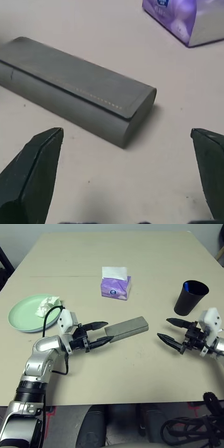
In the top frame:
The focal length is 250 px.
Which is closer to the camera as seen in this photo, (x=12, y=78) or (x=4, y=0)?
(x=12, y=78)

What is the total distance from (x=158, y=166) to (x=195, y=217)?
0.043m

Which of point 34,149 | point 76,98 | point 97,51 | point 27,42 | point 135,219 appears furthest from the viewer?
point 97,51

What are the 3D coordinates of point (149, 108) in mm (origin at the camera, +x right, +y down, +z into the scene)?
(33, -3, 224)

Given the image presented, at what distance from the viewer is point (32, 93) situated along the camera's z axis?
0.722 feet

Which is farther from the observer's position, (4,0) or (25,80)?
(4,0)

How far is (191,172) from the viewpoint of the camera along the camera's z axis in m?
0.189

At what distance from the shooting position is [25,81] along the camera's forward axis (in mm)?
218

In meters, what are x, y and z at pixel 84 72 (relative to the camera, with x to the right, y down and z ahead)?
(-0.025, -0.034, 0.220)

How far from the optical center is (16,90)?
23.0 centimetres

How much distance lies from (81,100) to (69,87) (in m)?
0.016

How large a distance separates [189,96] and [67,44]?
156 mm

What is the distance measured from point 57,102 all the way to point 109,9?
0.229 meters

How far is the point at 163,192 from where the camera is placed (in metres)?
0.175

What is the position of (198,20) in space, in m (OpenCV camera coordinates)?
(0.098, -0.104, 0.292)

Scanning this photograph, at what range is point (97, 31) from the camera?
1.088 feet

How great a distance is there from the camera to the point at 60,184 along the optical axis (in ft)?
0.567

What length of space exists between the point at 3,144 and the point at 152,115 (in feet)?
0.422

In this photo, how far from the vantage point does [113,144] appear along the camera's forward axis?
20.0 cm

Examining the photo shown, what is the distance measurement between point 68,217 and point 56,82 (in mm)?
107

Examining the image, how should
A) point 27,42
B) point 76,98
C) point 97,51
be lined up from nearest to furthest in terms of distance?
point 76,98
point 27,42
point 97,51

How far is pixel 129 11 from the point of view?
15.10 inches

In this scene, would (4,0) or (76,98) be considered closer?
(76,98)
